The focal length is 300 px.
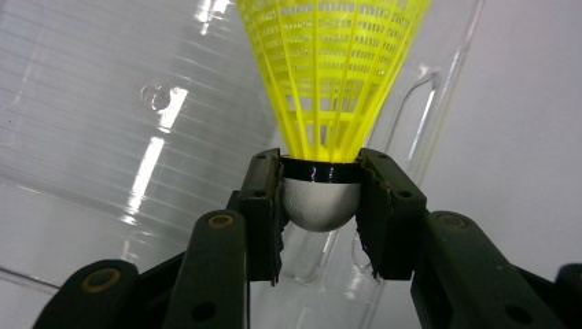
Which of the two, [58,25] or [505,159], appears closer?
[58,25]

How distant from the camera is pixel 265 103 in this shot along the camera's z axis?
0.586 ft

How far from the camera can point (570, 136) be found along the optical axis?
0.193 metres

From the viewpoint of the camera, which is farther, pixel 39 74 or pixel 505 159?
pixel 505 159

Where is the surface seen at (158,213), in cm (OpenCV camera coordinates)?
(-7.9, 2.9, 17.6)

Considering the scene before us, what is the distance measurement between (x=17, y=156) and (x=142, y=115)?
74 millimetres

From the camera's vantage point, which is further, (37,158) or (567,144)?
(567,144)

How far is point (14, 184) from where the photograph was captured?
0.170 metres

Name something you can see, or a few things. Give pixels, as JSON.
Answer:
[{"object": "shuttlecock", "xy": [332, 76]}]

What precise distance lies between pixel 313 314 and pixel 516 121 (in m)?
0.179

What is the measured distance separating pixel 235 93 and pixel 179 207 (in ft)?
0.248

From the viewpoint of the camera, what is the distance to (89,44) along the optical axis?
6.74 inches

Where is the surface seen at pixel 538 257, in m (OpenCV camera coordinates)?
(0.163, 0.061, 0.194)

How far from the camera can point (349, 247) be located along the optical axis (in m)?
0.184

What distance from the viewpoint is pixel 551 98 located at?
0.192 metres

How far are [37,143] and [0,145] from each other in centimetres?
2.0

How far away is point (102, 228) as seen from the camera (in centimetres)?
17.4

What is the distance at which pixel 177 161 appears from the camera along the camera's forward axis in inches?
6.93
